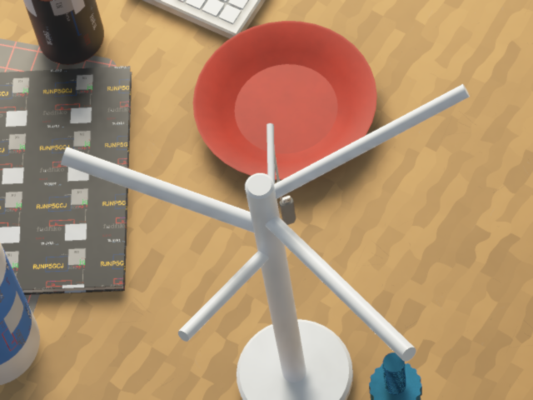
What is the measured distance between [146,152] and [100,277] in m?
0.14

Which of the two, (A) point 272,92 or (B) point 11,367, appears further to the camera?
(A) point 272,92

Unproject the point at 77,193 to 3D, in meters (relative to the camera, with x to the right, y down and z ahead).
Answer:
(-0.178, -0.006, 1.876)

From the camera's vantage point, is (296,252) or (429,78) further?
(429,78)

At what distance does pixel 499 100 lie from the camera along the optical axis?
1.90 meters

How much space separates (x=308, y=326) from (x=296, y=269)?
66 millimetres

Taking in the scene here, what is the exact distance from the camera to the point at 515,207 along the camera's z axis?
1844 millimetres

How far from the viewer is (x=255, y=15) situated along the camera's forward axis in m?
1.96

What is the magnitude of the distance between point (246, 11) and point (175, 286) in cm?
29.7

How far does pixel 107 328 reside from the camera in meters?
1.82

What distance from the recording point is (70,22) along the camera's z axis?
1.89 meters

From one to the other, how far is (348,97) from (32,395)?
0.41 metres

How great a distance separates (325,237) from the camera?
184.6 centimetres

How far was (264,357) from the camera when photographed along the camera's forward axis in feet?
5.84

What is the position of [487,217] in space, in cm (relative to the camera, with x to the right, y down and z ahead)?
(20.5, 1.6, 184.1)

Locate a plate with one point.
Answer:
(284, 92)

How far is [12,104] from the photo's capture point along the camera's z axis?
1928mm
